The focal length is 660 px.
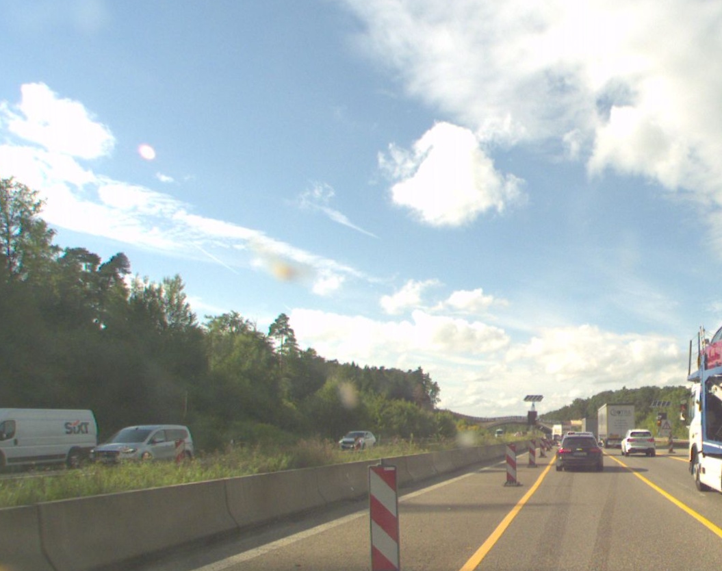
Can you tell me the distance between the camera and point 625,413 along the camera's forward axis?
53896 mm

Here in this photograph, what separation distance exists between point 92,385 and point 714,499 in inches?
1503

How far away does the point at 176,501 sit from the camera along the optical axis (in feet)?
32.7

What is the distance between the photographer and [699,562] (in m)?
6.29

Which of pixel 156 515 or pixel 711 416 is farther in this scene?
pixel 711 416

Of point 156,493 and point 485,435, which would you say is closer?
point 156,493

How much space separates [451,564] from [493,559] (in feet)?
1.76

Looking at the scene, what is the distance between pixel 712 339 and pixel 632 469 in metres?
10.7

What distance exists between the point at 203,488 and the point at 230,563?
267 cm

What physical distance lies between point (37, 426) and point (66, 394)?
11780mm

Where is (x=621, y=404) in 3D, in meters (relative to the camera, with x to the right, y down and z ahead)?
(22.14, 9.60, 53.95)

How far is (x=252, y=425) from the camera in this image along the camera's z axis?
69460 mm

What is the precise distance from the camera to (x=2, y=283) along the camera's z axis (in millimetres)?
39069

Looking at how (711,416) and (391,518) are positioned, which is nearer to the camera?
(391,518)

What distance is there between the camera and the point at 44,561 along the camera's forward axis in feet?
25.3

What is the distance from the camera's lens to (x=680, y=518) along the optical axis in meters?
9.90

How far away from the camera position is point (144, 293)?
82.7 meters

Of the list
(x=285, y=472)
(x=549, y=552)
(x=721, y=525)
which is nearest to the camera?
(x=549, y=552)

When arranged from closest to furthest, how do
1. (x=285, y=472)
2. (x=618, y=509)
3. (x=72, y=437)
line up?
(x=618, y=509) < (x=285, y=472) < (x=72, y=437)

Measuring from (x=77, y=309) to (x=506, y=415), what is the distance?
2667 inches

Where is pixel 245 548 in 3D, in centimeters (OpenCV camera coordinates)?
(-145, 336, 904)

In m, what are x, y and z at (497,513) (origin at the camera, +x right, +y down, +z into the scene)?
(2.41, 4.05, 11.65)

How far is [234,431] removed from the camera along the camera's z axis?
5668cm
